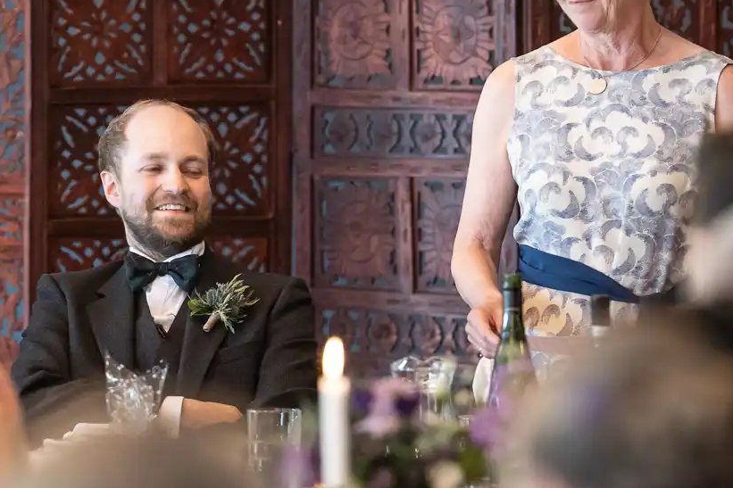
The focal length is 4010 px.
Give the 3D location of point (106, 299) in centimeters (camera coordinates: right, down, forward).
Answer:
(-57, 12, 878)

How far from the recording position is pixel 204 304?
8.52 meters

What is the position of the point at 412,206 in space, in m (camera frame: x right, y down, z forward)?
(0.14, -0.12, 12.40)

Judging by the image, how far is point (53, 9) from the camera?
1211cm

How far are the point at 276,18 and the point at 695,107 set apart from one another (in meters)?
4.29

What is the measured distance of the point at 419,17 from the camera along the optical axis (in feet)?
40.4

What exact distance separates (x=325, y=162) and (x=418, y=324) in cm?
62

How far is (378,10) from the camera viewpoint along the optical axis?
12331mm

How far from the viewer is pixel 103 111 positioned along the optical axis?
1218 cm

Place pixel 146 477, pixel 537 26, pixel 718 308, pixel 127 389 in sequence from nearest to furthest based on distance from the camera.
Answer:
pixel 146 477, pixel 718 308, pixel 127 389, pixel 537 26

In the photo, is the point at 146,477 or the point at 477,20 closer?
the point at 146,477

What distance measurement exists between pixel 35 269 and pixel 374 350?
3.91 ft

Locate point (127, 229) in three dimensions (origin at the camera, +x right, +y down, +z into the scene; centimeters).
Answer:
(-53, -3, 895)

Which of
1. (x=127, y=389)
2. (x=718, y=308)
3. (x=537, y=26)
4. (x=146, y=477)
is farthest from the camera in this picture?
(x=537, y=26)

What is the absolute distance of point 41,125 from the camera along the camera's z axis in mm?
12064

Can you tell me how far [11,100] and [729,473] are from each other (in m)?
9.60

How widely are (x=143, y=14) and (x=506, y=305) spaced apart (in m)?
5.81

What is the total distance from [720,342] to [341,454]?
4.38 feet

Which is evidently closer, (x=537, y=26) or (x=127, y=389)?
(x=127, y=389)

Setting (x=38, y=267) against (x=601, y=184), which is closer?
(x=601, y=184)

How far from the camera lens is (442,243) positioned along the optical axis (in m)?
12.5

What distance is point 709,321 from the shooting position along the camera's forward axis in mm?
3558

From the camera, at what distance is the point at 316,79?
488 inches
